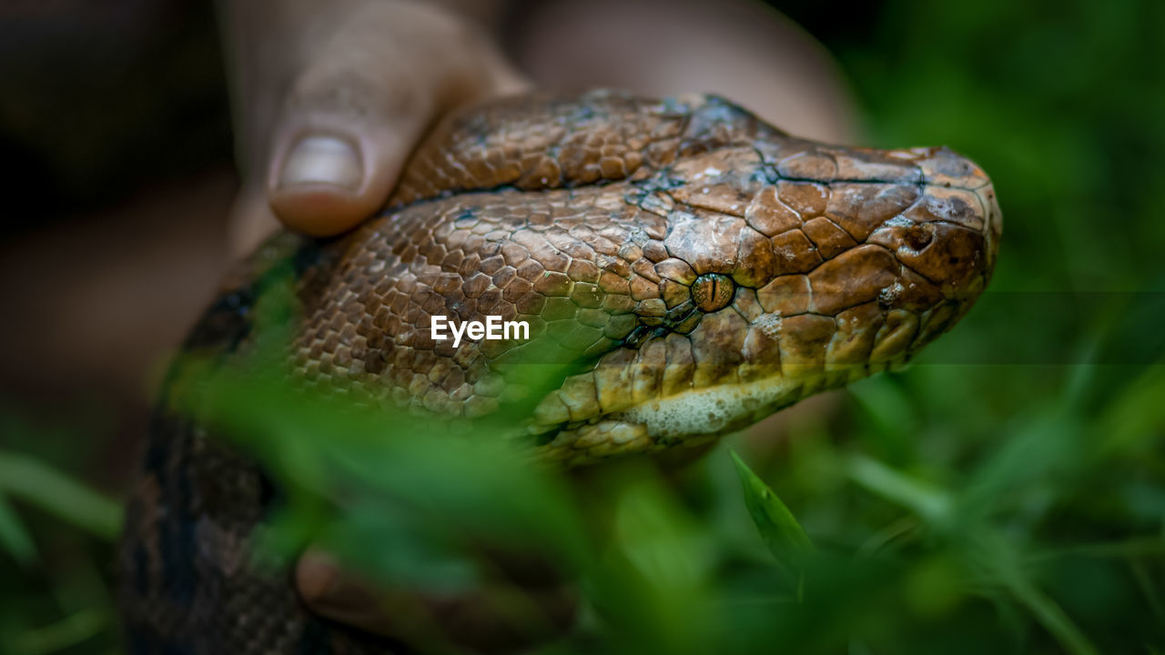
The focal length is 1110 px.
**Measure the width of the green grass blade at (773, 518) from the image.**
0.6 cm.

